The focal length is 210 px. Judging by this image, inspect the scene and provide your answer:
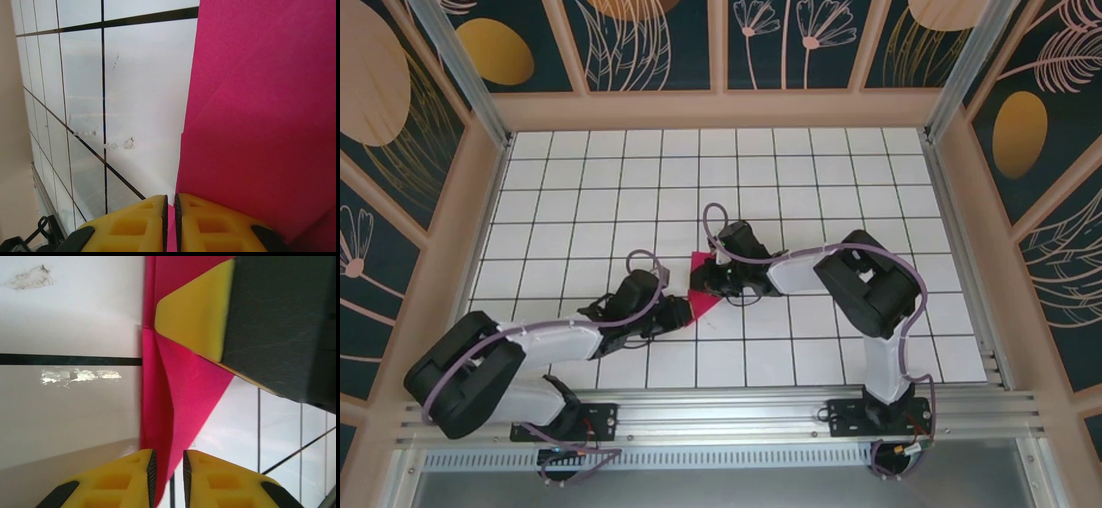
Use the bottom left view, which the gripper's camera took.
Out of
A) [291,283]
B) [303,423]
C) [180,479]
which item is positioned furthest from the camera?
[303,423]

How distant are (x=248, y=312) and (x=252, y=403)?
0.394 ft

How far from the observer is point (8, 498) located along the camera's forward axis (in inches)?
2.88

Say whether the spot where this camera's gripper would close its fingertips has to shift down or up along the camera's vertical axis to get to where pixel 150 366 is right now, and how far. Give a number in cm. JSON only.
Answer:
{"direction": "up", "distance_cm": 4.3}

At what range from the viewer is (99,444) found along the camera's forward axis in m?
0.093

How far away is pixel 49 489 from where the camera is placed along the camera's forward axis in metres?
0.081

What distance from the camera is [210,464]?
0.245 feet

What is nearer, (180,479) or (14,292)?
(14,292)

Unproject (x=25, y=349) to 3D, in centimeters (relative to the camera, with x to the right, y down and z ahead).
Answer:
(-5.2, -1.2, 7.5)

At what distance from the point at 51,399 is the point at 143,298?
2.54 inches

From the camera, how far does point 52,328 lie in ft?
0.263

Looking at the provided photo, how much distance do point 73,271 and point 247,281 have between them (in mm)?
68

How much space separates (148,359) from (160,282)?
42 millimetres

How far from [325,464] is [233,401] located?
27.0cm

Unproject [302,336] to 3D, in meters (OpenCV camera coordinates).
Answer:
(0.046, -0.016, 0.069)

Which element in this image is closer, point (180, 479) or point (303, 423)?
point (180, 479)

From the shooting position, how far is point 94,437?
9.2 centimetres

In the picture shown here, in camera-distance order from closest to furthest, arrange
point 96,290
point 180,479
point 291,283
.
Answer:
point 291,283
point 96,290
point 180,479

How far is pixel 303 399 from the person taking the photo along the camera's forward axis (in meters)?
0.073

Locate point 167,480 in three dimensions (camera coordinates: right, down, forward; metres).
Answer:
(0.000, 0.056, 0.118)

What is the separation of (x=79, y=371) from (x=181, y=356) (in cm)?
5.7

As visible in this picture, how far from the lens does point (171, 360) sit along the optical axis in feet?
0.380

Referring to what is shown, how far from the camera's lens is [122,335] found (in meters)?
0.099

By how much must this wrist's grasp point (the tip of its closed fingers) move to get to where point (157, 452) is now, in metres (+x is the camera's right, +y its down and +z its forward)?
(-0.007, 0.003, 0.017)

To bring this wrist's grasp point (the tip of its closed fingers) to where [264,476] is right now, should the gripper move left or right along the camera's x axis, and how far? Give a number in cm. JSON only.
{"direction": "right", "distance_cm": 3.1}

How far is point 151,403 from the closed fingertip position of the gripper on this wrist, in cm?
3.0

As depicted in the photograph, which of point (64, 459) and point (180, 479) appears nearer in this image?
point (64, 459)
